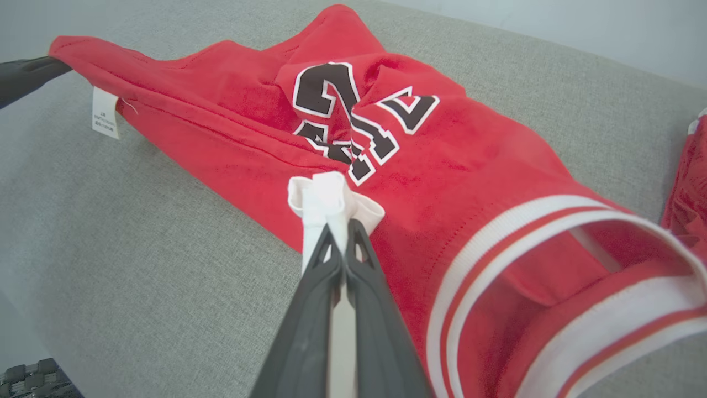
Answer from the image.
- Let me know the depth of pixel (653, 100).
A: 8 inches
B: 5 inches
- A
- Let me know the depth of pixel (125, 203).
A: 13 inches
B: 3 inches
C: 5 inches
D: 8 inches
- D
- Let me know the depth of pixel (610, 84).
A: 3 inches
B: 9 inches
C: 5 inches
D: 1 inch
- B
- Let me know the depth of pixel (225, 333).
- 6 inches
